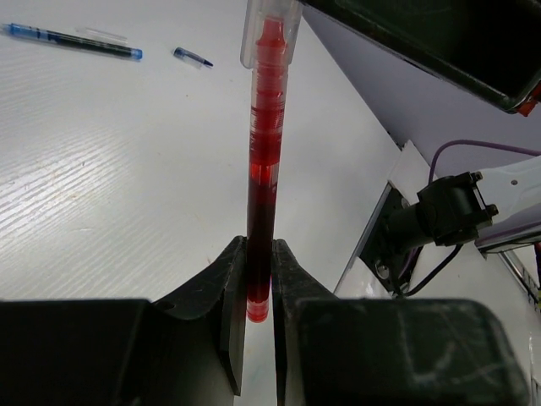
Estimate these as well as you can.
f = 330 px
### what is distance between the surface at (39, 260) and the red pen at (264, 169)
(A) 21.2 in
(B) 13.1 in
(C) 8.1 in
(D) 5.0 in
C

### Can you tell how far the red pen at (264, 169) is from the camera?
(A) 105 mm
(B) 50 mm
A

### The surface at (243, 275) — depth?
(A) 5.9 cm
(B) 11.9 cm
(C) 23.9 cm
B

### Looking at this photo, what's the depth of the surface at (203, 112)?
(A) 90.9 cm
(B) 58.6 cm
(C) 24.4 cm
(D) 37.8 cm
D

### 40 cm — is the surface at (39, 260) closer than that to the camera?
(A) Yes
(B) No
A

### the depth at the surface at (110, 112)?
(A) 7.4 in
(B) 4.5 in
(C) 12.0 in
C

